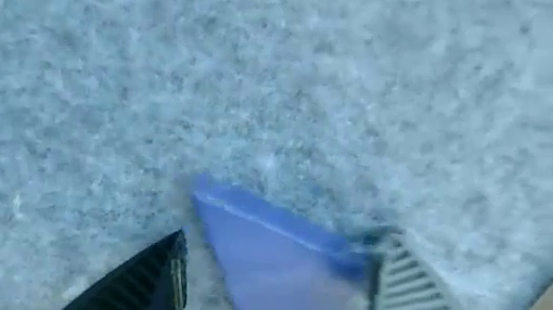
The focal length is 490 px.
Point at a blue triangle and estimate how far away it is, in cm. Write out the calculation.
Position in the image: (278, 293)
Edges: (224, 283), (344, 235)
Span in pixels = √((344 - 224)² + (283 - 235)²) = 129 px
Actual span ≈ 3.0 cm
Depth = focal length × actual span / span in pixels = 490 × 3.0 / 129 = 11.4 cm
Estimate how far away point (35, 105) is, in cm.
10.1
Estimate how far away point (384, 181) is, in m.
0.11
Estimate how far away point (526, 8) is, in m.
0.09
